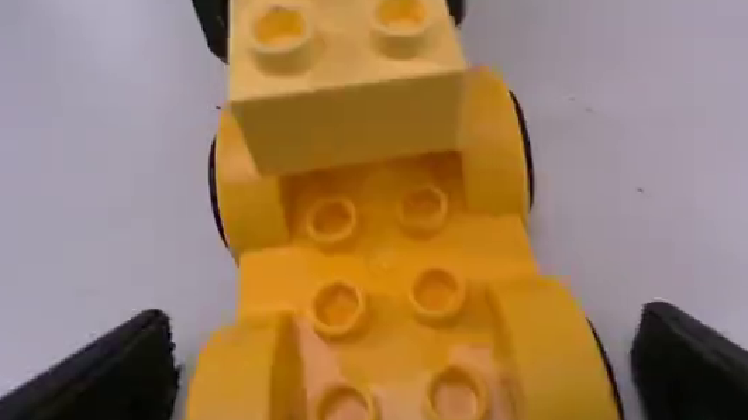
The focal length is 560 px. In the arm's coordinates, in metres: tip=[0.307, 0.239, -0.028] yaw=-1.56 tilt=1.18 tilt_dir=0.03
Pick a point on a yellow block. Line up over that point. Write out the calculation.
Yellow block: pixel (361, 121)
Going straight down, the gripper lands at: (407, 337)
Offset right in the picture ≈ -0.004 m
Offset up in the picture ≈ 0.017 m
Picture right, in the arm's axes = (cos(yaw), sin(yaw)) = (cos(-1.56), sin(-1.56)) = (0.011, -1.000)
Picture up, in the arm's axes = (-sin(yaw), cos(yaw)) = (1.000, 0.011)
Move = offset right × picture right + offset up × picture up = -0.004 × (0.011, -1.000) + 0.017 × (1.000, 0.011) = (0.017, 0.004) m
Target = tip + move = (0.307, 0.239) + (0.017, 0.004) = (0.324, 0.243) m
Distance to move = √(0.017² + 0.004²) = 0.017 m
Lined up before the move (within 0.02 m)? 0.017 < 0.02, so yes
